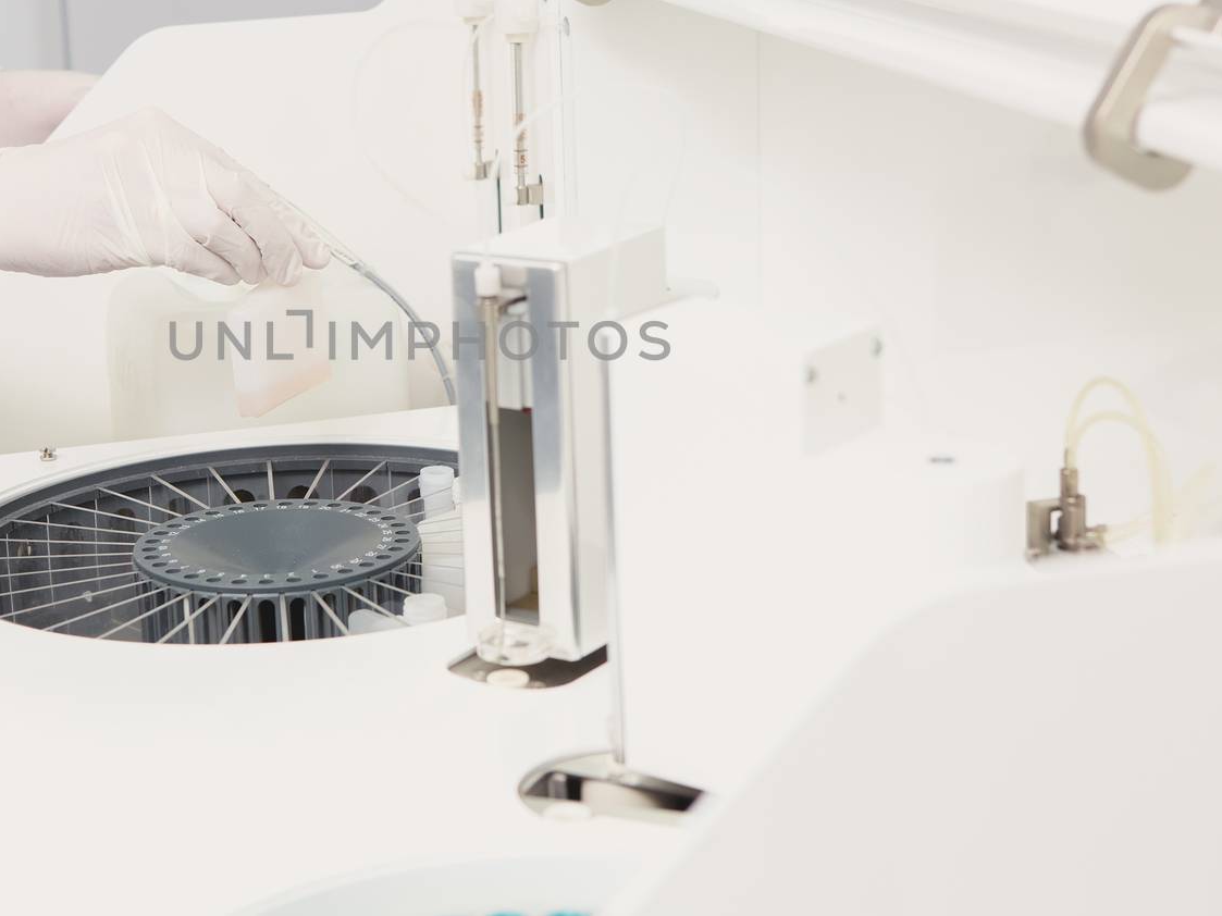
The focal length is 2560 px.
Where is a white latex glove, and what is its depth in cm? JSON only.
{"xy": [115, 208], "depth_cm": 135.2}
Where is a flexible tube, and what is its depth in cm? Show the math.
Location: (1147, 445)
Opposite edges: (1085, 387), (1175, 537)
Size in pixels = √((1175 - 1085)² + (537 - 387)²) = 175 px
Actual size ≈ 7.1 cm
Depth = focal length × actual size / size in pixels = 2560 × 7.1 / 175 = 103.9 cm
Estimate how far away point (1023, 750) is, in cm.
87.6
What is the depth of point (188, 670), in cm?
118.2
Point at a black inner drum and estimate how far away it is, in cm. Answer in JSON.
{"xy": [206, 544], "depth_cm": 134.0}
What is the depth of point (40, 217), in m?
1.366
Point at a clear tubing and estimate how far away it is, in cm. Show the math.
Location: (386, 288)
Opposite edges: (287, 199), (456, 401)
Size in pixels = √((456 - 287)² + (401 - 199)²) = 263 px
Actual size ≈ 15.1 cm
Depth = focal length × actual size / size in pixels = 2560 × 15.1 / 263 = 147.0 cm
